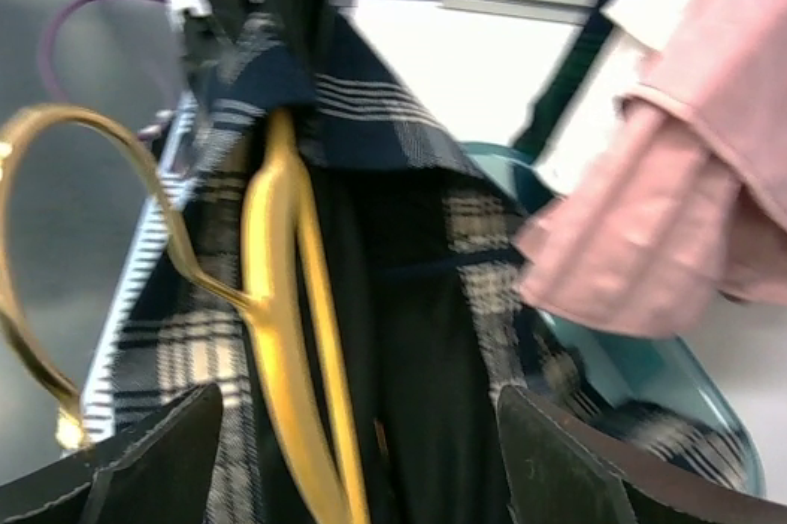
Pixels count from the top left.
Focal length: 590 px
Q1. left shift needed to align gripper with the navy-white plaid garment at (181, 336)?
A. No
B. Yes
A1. B

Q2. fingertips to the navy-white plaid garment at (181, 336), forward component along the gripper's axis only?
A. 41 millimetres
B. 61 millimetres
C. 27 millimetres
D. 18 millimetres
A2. A

